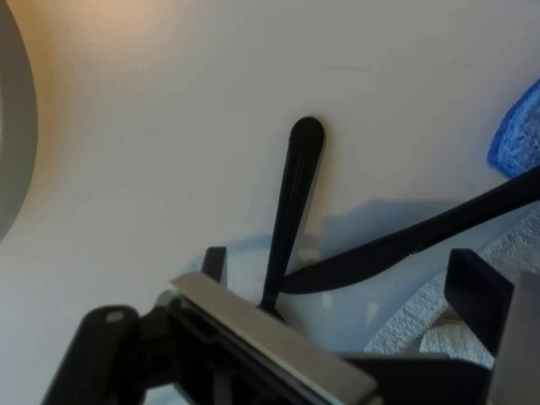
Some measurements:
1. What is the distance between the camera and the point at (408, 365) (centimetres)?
about 8.7 centimetres
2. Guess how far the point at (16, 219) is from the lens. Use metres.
about 0.214 metres
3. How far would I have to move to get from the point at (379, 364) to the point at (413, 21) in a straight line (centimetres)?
about 15.6 centimetres
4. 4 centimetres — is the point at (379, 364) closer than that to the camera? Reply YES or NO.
NO
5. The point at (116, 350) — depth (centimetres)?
about 9.0 centimetres
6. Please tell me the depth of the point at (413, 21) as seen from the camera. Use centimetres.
about 18.5 centimetres
